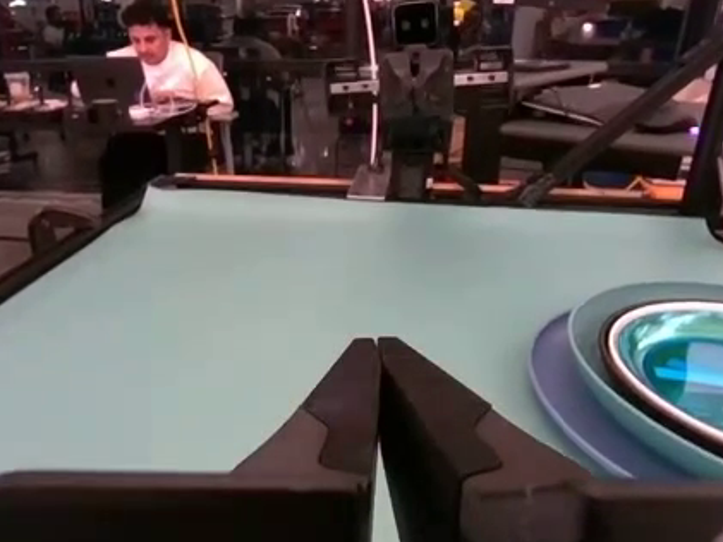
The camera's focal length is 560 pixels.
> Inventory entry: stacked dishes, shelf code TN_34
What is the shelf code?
TN_34
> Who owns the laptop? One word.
Unknown
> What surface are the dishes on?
A pale green tabletop
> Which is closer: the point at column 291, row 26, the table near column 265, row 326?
the table near column 265, row 326
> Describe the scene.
A dark gripper reaches over a pale green tabletop, with a stack of dishes at the right edge. Behind it, someone in a light top sits at a laptop in a busy indoor workspace with equipment around.
